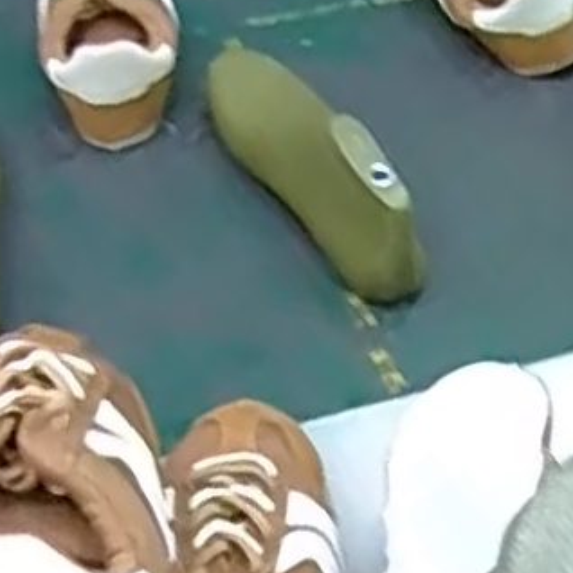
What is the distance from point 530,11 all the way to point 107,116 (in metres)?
0.326

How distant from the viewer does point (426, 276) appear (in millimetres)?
783

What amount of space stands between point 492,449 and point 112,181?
15.61 inches

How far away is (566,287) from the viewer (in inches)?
30.62

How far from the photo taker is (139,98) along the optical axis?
0.864 meters

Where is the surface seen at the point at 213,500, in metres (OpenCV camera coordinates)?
(-0.034, 0.101, 0.567)

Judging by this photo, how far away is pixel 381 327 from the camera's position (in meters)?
0.763

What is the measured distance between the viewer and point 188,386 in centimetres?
72.2

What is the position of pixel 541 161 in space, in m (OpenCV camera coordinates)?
(0.185, -0.091, 0.858)

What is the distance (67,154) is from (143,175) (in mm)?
59

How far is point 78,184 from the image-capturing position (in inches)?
33.95

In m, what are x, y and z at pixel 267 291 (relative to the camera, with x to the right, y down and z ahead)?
(-0.012, 0.003, 0.782)

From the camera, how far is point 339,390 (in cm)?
72.0

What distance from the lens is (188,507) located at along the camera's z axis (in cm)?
55.8

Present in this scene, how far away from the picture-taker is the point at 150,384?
724 millimetres
